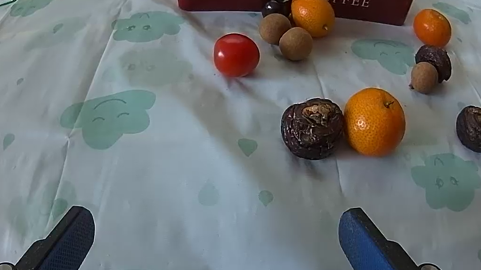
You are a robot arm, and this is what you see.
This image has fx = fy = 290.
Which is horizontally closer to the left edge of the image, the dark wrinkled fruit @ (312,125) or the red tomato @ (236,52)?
The red tomato
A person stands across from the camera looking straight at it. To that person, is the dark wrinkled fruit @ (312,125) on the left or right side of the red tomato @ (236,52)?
Left
